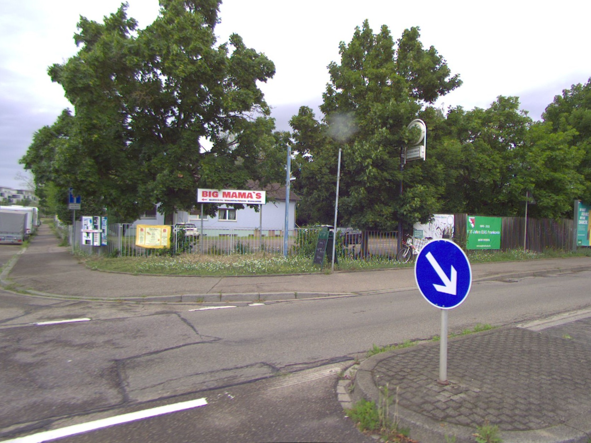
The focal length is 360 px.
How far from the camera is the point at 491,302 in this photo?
7.24m

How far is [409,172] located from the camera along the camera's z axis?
13311 millimetres

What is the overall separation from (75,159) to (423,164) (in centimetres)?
1300

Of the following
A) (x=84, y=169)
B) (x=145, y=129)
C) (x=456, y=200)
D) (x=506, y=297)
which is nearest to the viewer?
(x=506, y=297)

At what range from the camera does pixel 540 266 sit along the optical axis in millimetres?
13053

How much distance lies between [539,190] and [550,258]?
3335mm

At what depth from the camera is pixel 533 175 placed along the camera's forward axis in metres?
17.2

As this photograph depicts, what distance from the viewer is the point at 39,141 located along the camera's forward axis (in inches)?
518

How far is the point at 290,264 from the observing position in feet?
34.8

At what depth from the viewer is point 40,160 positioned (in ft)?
42.3

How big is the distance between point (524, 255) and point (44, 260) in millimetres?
19348

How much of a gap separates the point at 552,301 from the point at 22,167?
710 inches

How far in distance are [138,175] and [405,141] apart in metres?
9.93

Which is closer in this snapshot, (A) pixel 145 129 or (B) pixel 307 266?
(B) pixel 307 266

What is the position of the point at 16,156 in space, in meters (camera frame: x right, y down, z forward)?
(-11.05, -2.47, 14.64)

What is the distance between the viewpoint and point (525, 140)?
1805 centimetres

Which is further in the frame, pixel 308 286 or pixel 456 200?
pixel 456 200

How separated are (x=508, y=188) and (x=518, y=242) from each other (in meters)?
2.74

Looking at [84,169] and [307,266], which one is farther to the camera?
[84,169]

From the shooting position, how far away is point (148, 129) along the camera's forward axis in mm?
14396

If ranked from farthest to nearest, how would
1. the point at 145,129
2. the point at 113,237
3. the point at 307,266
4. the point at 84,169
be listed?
the point at 145,129 > the point at 113,237 > the point at 84,169 > the point at 307,266

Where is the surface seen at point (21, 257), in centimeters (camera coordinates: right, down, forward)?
(-965, 122, 1303)

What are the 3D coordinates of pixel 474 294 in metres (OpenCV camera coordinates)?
(3.92, 1.53, 7.88)
